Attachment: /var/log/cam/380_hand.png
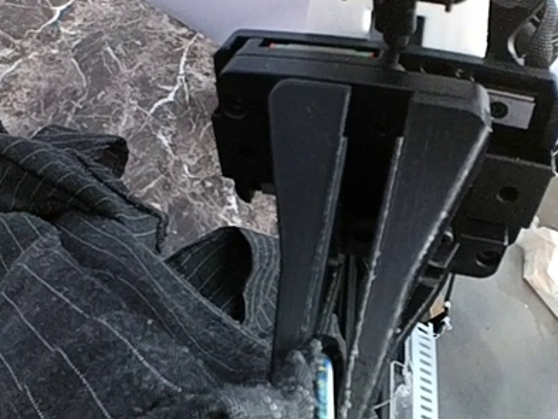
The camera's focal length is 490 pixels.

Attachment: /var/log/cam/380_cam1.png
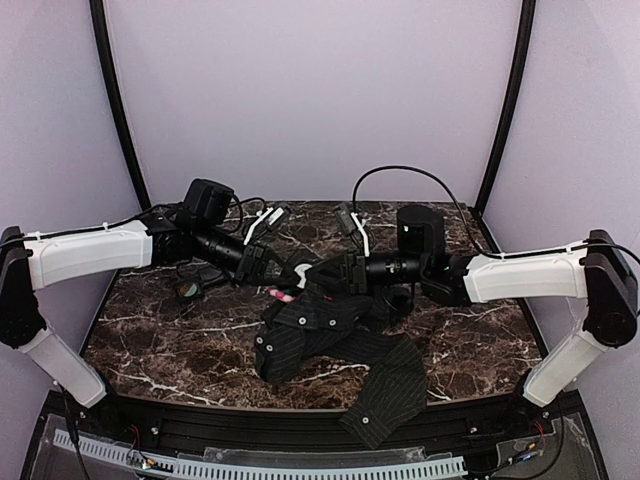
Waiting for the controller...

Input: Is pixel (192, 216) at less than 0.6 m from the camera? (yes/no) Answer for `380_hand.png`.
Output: Yes
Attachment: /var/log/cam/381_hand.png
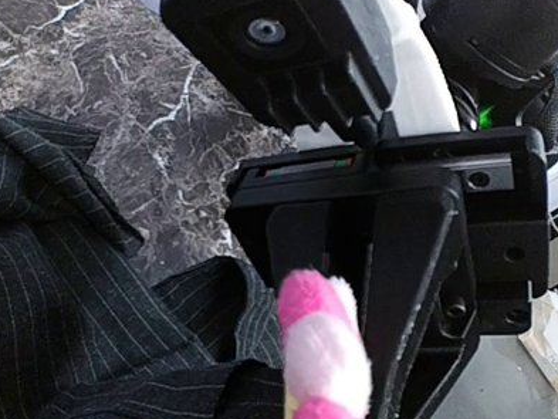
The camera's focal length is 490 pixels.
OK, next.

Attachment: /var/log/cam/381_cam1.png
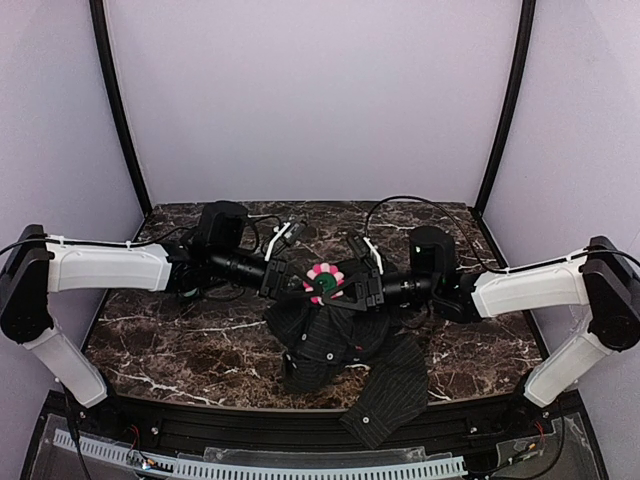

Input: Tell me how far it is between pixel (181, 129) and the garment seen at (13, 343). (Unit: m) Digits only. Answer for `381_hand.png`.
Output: 0.307
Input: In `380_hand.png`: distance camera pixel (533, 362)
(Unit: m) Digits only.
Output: 0.631
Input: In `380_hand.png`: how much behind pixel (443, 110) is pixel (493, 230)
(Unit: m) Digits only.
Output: 0.037
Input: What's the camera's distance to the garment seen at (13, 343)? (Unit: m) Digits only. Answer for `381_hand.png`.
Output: 0.191
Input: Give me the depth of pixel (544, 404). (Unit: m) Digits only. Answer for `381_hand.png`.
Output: 0.678
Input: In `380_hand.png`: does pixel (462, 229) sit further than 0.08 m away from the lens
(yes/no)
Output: Yes
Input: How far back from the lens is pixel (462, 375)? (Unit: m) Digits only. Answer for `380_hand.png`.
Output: 0.512
